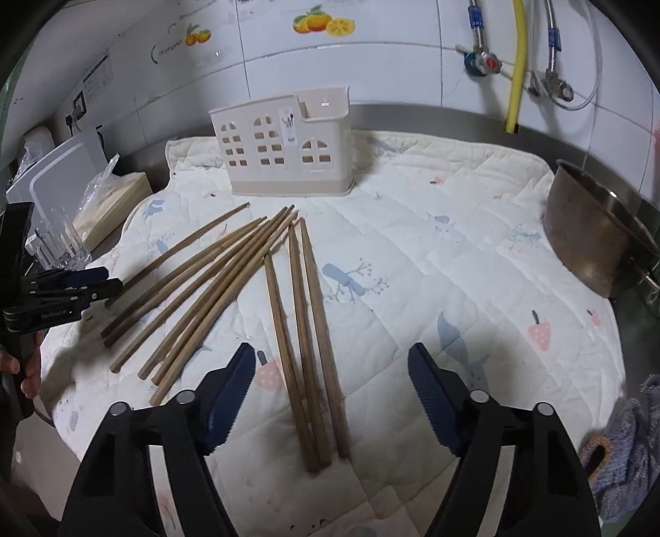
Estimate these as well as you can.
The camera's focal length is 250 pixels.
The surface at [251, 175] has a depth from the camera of 331 millimeters.
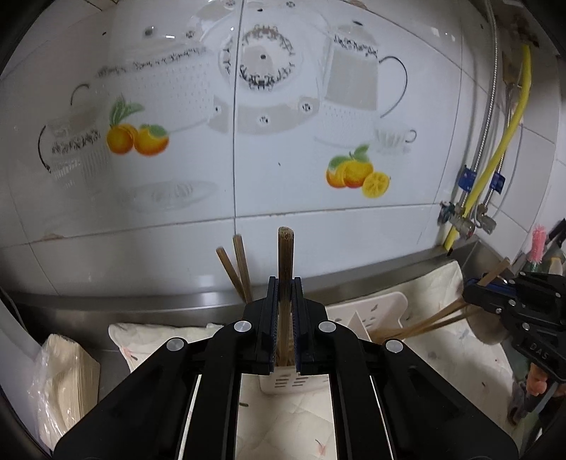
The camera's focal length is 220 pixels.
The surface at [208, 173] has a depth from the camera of 193 millimeters.
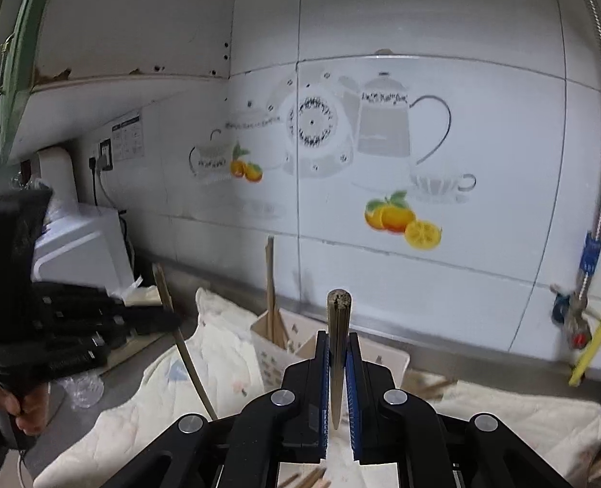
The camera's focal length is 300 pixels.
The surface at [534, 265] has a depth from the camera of 267 millimeters.
